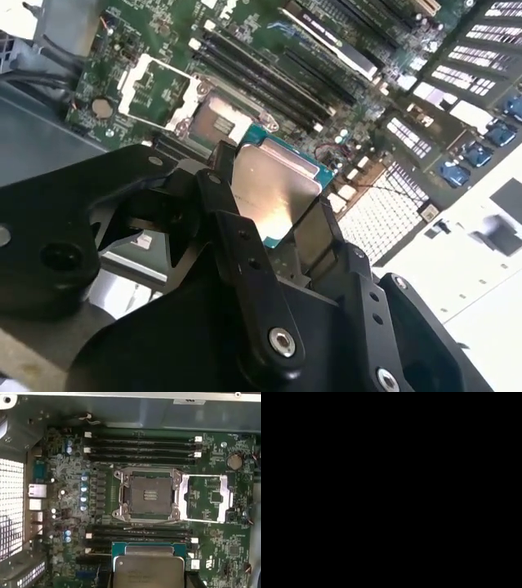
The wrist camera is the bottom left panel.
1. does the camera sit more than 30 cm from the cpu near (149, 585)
Nope.
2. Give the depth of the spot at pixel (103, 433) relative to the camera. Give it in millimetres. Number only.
358
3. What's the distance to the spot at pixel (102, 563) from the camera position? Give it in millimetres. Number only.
358
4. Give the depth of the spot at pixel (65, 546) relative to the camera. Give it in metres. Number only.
0.36
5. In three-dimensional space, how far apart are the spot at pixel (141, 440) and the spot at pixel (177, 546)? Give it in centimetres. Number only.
22
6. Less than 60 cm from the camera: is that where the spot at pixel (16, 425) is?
Yep.
